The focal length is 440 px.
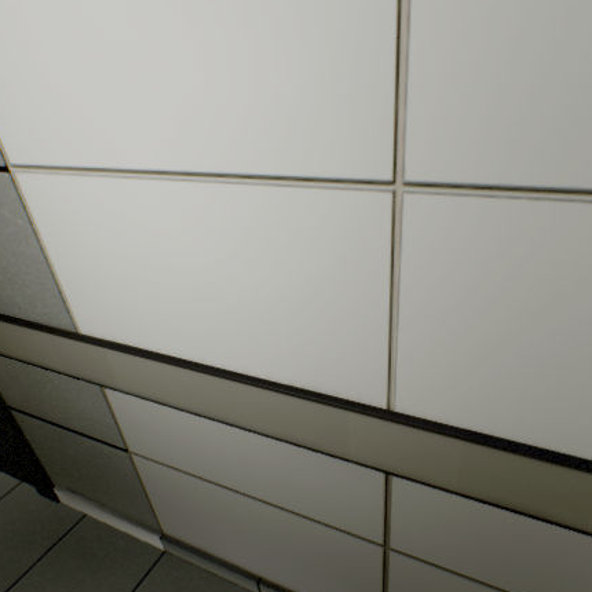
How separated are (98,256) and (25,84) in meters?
0.39

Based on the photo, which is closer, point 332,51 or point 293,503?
point 332,51

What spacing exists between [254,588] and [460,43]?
186 centimetres

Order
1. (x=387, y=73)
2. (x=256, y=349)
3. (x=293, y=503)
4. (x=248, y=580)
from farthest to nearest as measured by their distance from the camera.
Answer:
(x=248, y=580)
(x=293, y=503)
(x=256, y=349)
(x=387, y=73)

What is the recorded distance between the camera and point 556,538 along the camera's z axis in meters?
0.88

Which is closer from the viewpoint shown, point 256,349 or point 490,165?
point 490,165

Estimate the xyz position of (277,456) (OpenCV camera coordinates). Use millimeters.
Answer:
(-51, 461, 1219)

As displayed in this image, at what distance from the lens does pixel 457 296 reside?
2.51ft

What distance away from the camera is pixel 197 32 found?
2.62 ft

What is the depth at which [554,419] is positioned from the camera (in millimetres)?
770

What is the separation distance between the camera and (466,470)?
0.86 metres

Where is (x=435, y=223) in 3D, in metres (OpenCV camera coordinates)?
(0.23, -0.12, 0.73)

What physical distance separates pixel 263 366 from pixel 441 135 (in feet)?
2.13

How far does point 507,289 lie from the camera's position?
28.3 inches

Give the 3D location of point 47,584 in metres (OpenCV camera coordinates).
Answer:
(-1.05, 1.22, 1.81)

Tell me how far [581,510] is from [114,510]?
6.32 ft

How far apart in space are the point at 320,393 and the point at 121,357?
615 millimetres

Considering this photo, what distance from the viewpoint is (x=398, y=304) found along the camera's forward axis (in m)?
0.83

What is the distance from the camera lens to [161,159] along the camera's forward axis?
952 mm

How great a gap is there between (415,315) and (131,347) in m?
0.81

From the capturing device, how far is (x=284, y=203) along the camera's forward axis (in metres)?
0.86

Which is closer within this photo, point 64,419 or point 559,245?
point 559,245

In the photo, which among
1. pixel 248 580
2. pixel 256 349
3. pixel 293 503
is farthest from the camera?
pixel 248 580
